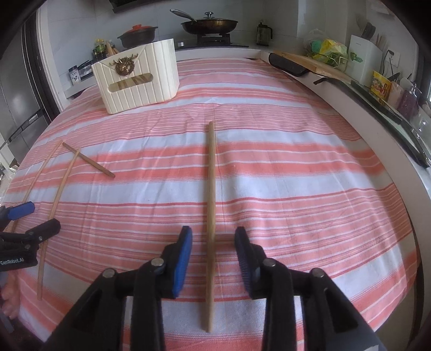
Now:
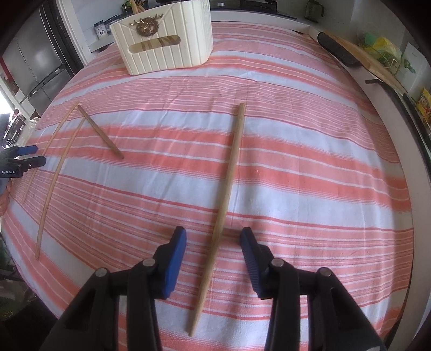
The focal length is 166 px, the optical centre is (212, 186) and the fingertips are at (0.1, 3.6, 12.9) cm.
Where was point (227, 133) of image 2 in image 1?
[203, 145]
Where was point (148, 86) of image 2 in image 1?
[128, 120]
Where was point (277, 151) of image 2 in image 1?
[248, 149]
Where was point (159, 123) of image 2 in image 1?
[143, 147]
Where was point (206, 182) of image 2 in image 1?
[192, 183]
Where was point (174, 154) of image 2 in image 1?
[160, 167]
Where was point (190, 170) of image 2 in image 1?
[177, 177]
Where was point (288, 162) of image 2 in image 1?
[258, 155]
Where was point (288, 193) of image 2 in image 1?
[266, 178]
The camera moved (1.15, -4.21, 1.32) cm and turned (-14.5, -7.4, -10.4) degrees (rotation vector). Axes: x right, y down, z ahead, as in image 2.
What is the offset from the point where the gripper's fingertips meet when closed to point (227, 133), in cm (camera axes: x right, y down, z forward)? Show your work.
Match in image 1: (203, 145)
Lens distortion: small
Corrected for the turn = (203, 145) rotated by (14.5, 7.4, 10.4) degrees = (237, 97)
Shift in y = 97 − 133 = -36 px
Pixels from centre = 97 − 186 = -89 px
Depth = (focal length × move down − pixels from centre × move ahead) / shift = (166 × (-4.21) − (-89) × 1.32) / (-36) = (-698.86 − (-117.48)) / (-36) = -581.38 / (-36) = 16.1 cm
Right of the camera ≈ 1.5 cm
Down from the camera ≈ -5.4 cm
From the fingertips = (right, down, depth) − fingertips = (1.5, -5.4, 16.1) − (0.1, 3.6, 12.9) = (1.4, -9.0, 3.2) cm
Between the fingers? no
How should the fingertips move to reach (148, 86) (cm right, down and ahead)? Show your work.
Match in image 1: (128, 120)
Lens distortion: too large to triangulate
Depth by eye ≈ 21.3 cm
Right of the camera ≈ -10.1 cm
Down from the camera ≈ -15.8 cm
From the fingertips = (right, down, depth) − fingertips = (-10.1, -15.8, 21.3) − (0.1, 3.6, 12.9) = (-10.2, -19.4, 8.4) cm
Between the fingers? no
